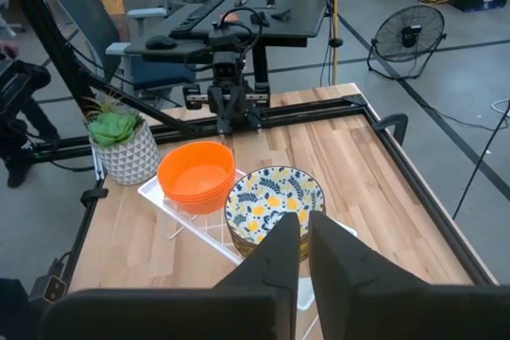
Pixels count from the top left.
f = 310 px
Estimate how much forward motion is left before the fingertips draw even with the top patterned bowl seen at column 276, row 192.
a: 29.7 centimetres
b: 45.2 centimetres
a

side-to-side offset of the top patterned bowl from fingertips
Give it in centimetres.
left: 0.9 centimetres

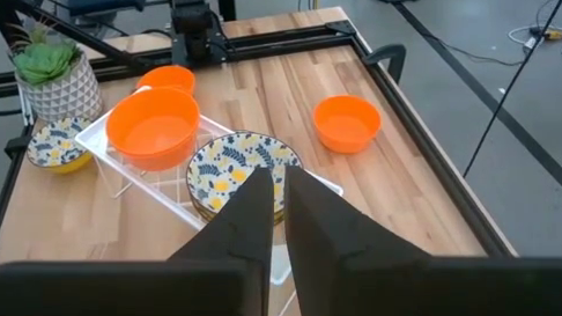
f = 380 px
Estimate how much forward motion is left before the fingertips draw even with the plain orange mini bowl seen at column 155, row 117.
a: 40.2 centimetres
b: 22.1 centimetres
a

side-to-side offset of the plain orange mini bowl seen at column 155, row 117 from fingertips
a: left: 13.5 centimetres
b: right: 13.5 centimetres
a

